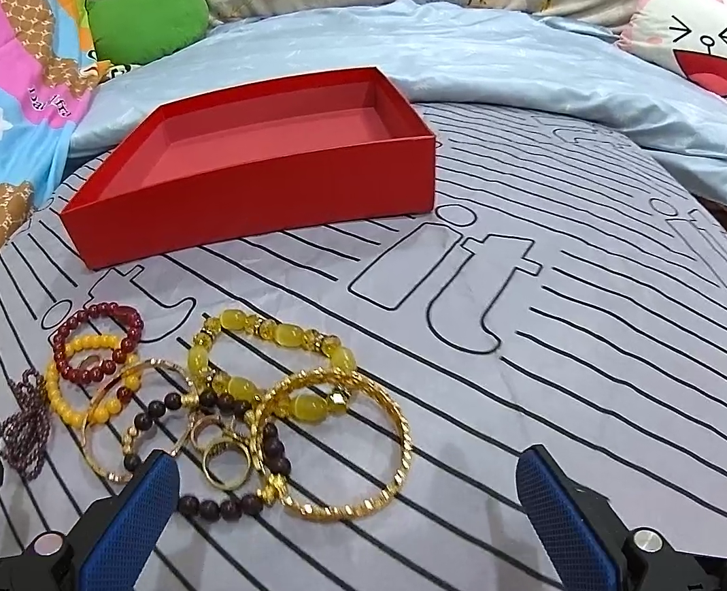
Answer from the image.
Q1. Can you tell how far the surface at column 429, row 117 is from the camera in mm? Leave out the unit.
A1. 394

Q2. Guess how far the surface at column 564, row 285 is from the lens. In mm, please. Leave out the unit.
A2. 204

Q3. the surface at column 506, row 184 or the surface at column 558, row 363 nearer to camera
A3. surface at column 558, row 363

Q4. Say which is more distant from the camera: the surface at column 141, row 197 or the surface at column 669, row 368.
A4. surface at column 141, row 197

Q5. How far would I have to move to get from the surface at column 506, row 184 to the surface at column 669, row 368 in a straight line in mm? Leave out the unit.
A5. 172

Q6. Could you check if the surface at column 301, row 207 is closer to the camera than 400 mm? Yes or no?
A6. Yes

